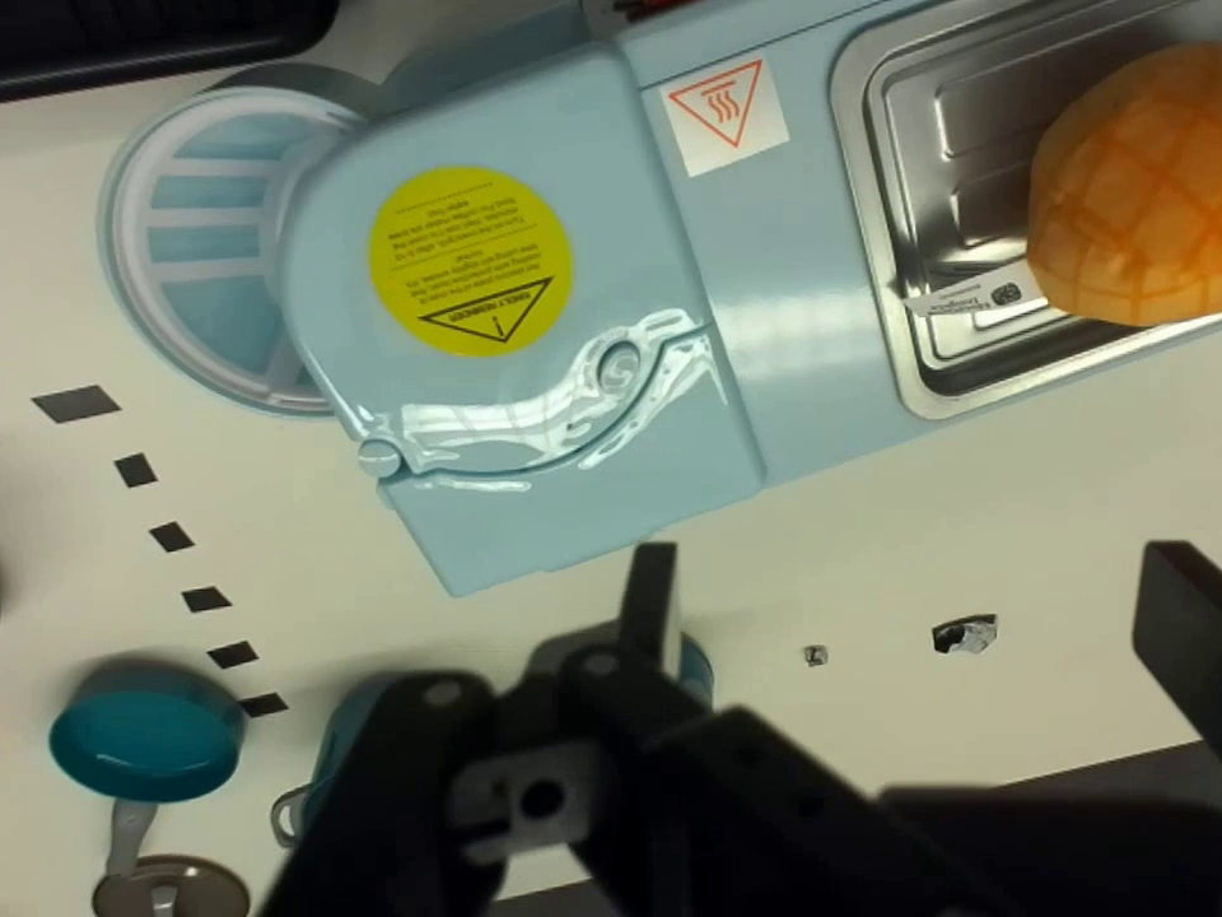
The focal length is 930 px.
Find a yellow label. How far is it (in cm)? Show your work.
Location: (471, 261)
Edges: (369, 262), (572, 262)
Size in the image = 572 − 369 = 203 px
Physical size ≈ 6.5 cm
Depth = focal length × physical size ÷ size in the image = 930 × 6.5 ÷ 203 = 29.8 cm
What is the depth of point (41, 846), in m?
0.711
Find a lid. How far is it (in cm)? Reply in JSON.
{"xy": [607, 229], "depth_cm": 30.8}
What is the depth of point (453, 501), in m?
0.354
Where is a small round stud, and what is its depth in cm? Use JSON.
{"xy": [379, 459], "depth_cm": 34.1}
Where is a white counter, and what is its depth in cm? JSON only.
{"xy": [1027, 508], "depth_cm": 66.3}
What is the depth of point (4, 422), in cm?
52.4
